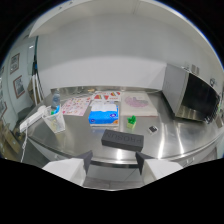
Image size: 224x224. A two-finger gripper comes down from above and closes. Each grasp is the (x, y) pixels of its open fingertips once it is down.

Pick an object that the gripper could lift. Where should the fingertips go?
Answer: [[123, 121], [138, 121]]

